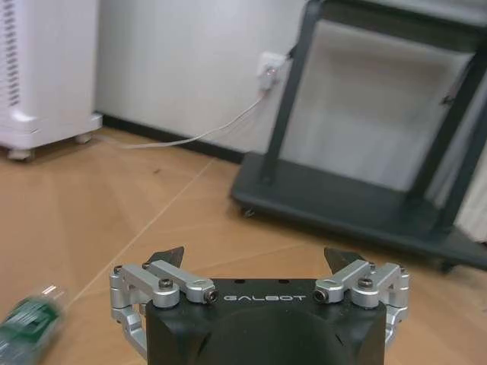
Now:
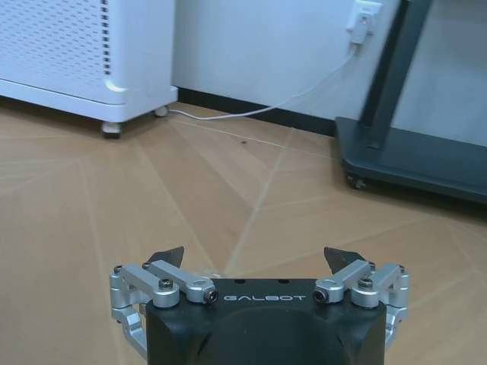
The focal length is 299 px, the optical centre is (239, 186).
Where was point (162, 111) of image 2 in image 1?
[82, 138]
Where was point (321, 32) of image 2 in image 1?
[235, 76]
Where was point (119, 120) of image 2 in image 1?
[27, 147]
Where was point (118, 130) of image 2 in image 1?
[26, 156]
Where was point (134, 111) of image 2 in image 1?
[45, 139]
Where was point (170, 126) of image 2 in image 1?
[88, 153]
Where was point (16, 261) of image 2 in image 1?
out of view
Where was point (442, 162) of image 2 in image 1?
[321, 196]
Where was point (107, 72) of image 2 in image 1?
[15, 102]
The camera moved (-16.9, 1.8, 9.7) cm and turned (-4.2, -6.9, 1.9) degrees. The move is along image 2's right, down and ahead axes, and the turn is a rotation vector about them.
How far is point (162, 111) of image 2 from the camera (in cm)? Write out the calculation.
Same point in image 1: (82, 138)
Lens distortion: small
Corrected for the turn = (82, 138) rotated by (4.2, 6.9, -1.9) degrees = (122, 123)
Parallax in x = 122 − 162 = -40 px
Pixels from centre = 122 − 239 = -117 px
Depth = (focal length × move right − pixels from centre × move ahead) / parallax = (299 × (-16.9) − (-117) × 9.7) / (-40) = (-5053.1 − (-1134.9)) / (-40) = -3918.2 / (-40) = 98.0 cm
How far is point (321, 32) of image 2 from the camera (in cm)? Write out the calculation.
Same point in image 1: (235, 76)
Lens distortion: small
Corrected for the turn = (235, 76) rotated by (4.2, 6.9, -1.9) degrees = (267, 49)
Parallax in x = 267 − 321 = -54 px
Pixels from centre = 267 − 239 = 28 px
Depth = (focal length × move right − pixels from centre × move ahead) / parallax = (299 × (-16.9) − 28 × 9.7) / (-54) = (-5053.1 − 271.6) / (-54) = -5324.7 / (-54) = 98.6 cm
